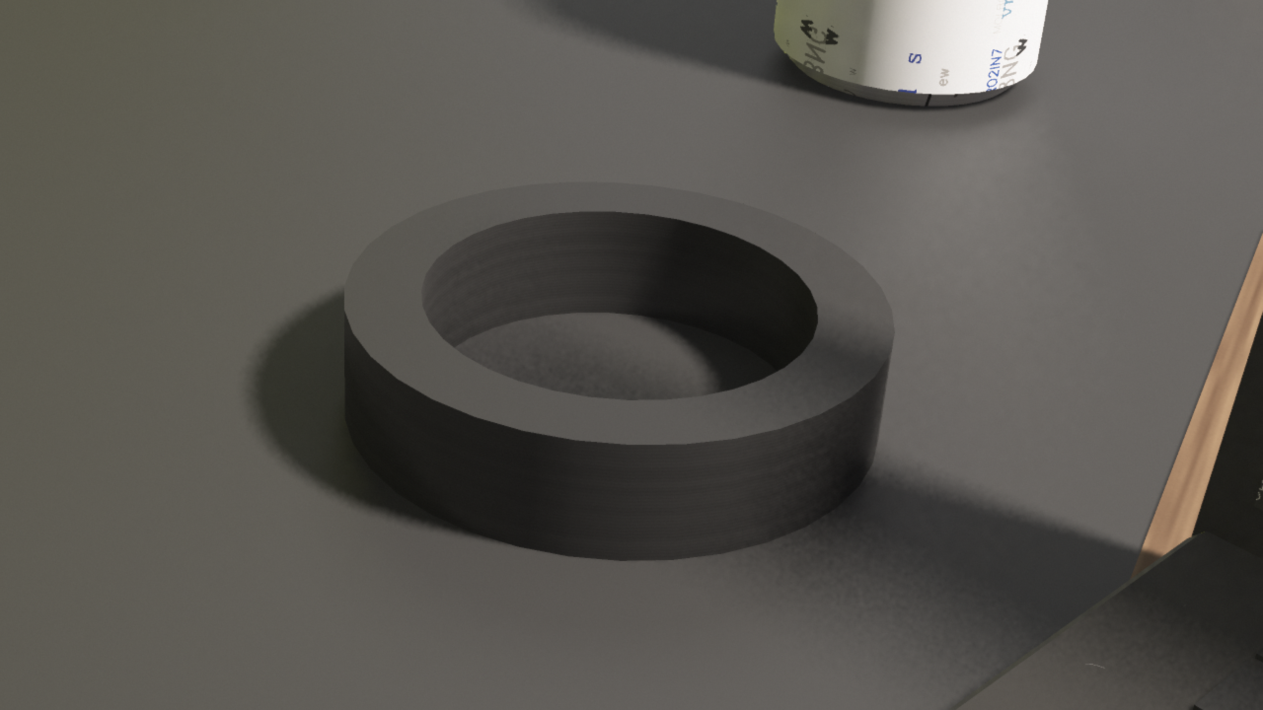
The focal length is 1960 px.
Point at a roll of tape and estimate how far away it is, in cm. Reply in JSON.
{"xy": [610, 450], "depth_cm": 33.1}
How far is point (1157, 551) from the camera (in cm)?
35.5
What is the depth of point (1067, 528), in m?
0.361
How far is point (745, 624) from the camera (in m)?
0.329
